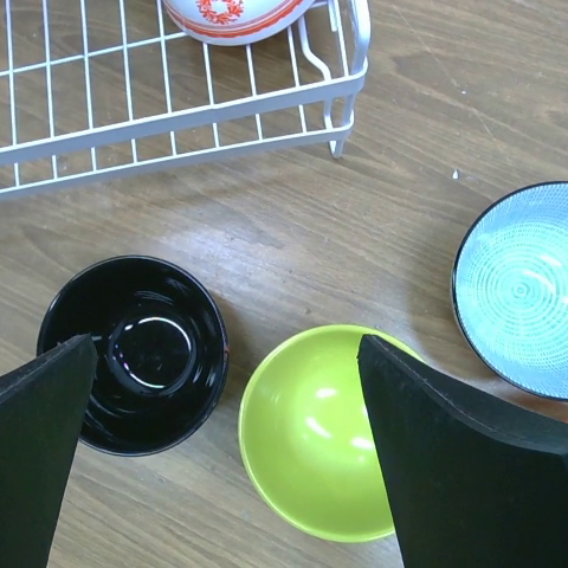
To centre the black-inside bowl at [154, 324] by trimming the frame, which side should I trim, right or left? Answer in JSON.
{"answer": "right"}
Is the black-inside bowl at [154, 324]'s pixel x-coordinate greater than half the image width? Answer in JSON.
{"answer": "no"}
